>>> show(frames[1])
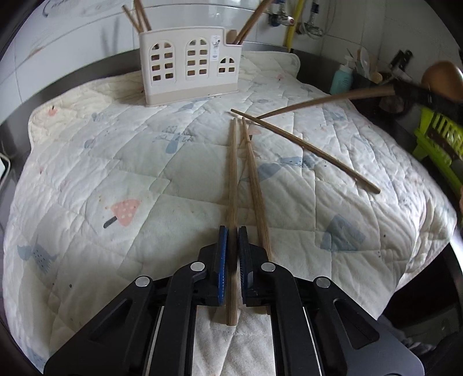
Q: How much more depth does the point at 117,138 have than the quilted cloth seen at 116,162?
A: About 0.033 m.
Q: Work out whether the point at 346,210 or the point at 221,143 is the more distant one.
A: The point at 221,143.
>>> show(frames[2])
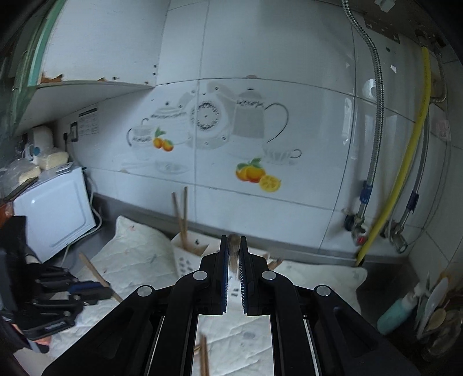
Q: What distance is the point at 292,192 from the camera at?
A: Estimated at 0.366 m.
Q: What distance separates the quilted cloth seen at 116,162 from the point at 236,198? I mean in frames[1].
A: Approximately 0.141 m.
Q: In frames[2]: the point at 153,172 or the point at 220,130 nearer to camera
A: Closer: the point at 220,130
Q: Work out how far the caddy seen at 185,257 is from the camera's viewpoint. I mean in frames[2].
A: That's 0.333 m.
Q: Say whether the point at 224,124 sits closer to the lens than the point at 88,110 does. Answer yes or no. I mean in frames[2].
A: Yes.
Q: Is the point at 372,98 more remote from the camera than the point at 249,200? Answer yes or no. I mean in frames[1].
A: Yes.
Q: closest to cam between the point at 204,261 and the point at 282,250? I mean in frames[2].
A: The point at 204,261.
